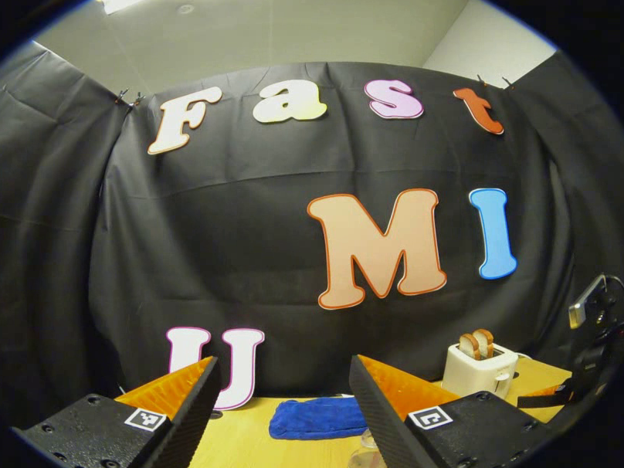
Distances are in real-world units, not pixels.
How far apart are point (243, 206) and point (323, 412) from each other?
24.26 inches

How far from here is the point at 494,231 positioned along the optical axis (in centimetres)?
58.3

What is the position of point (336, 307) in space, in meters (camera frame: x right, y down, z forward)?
(0.062, 0.203, 0.578)

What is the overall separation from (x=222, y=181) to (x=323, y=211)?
28.7 cm

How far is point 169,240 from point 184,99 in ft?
2.037

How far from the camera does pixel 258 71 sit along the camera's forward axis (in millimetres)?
717

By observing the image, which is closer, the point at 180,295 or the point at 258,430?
the point at 258,430

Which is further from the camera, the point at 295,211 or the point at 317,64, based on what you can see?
the point at 317,64

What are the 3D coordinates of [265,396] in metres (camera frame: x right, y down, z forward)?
(-0.123, 0.536, 0.564)

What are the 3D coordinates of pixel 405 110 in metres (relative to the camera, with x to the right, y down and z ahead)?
(0.307, -0.445, 0.657)

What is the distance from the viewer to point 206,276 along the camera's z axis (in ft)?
1.960

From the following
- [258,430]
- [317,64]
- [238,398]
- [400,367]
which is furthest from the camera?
[317,64]

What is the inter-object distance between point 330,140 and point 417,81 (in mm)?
479

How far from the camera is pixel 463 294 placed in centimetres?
56.6

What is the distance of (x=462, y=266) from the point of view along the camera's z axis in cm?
57.6

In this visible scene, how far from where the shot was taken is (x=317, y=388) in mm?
562

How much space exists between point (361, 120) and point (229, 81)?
51.9 centimetres

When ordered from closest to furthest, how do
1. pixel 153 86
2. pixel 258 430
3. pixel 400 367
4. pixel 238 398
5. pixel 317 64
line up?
pixel 258 430, pixel 238 398, pixel 400 367, pixel 317 64, pixel 153 86

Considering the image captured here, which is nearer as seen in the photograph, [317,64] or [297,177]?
[297,177]

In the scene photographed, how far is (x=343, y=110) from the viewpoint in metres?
0.652

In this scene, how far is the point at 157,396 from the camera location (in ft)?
0.229

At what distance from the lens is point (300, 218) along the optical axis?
1.994 ft

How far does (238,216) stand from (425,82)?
2.774 feet
